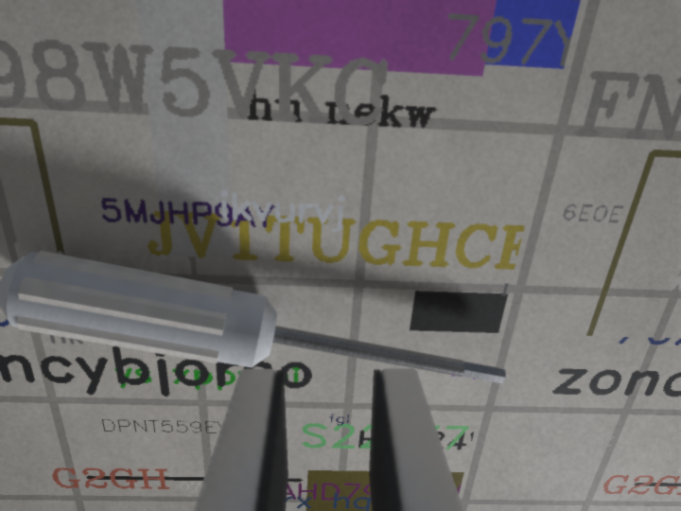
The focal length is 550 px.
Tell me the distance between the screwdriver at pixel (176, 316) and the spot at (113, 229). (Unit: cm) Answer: about 2.4cm
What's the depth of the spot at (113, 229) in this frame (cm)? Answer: about 11.1cm
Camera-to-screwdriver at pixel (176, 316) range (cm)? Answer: about 10.4cm
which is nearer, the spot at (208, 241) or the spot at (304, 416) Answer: the spot at (208, 241)
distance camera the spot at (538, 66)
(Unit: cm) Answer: about 9.8cm
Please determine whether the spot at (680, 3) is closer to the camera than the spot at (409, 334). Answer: yep
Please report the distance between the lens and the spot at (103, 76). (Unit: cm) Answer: about 9.7cm
